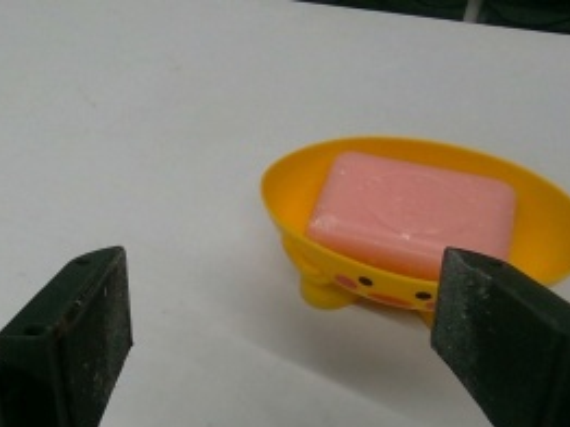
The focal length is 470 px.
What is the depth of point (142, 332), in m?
0.233
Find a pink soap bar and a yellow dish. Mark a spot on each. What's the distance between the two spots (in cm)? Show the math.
Pink soap bar: pixel (399, 210), depth ~ 18.7 cm
Yellow dish: pixel (555, 238), depth ~ 18.3 cm
Difference in the image plane ~ 6.1 cm
Depth difference = 18.7 - 18.3 = 0.4 cm
Straight-line distance = sqrt(difference in the image plane**2 + depth difference**2) = sqrt(6.1**2 + 0.4**2) = 6.1 cm
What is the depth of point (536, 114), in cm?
29.4
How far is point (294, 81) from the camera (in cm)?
34.0
